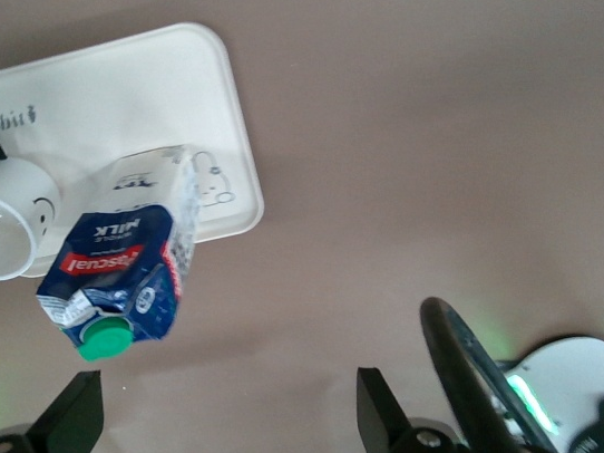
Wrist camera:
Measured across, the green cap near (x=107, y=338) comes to 2.1 centimeters.
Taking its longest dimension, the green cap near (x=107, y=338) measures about 3.2 centimeters.
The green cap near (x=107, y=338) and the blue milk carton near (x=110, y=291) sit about 2.6 centimeters from each other.
